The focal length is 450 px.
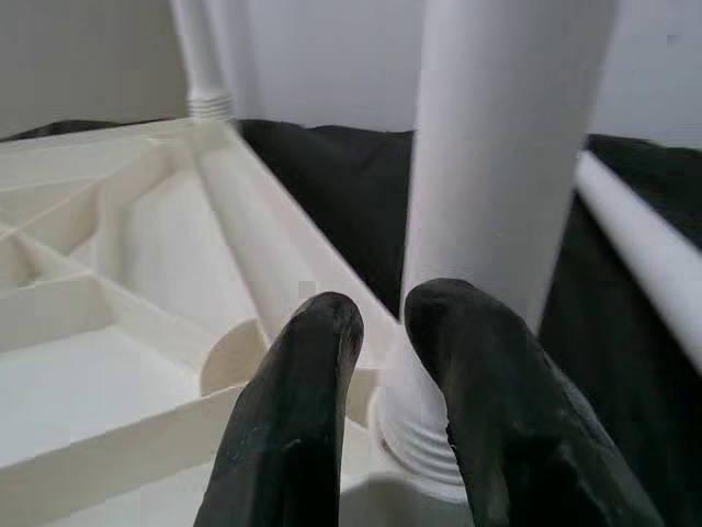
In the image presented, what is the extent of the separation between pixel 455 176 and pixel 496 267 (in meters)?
0.021

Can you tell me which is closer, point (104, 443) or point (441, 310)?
point (441, 310)

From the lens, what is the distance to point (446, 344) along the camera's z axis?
3.12 inches

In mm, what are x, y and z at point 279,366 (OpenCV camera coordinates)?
(-11, 17, 69)

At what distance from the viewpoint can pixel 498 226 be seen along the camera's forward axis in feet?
0.289

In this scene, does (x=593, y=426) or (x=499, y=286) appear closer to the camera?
(x=593, y=426)

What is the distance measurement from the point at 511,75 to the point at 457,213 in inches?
1.07

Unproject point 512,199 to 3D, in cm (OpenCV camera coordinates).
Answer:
(3.1, -1.1, 8.5)

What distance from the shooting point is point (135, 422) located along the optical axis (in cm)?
12.3

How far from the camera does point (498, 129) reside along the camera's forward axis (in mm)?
79

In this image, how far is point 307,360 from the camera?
68 mm

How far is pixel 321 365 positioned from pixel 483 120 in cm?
5.2

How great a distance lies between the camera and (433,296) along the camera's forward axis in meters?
0.087

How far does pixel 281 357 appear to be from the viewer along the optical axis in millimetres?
71

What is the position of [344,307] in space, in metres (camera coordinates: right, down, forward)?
(-0.001, 0.010, 0.088)

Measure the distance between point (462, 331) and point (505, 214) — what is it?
1.02 inches

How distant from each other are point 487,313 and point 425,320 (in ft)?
0.048

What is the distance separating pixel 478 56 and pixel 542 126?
0.017 metres

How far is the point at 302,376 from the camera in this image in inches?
2.56

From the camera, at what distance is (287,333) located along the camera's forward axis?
0.080 m
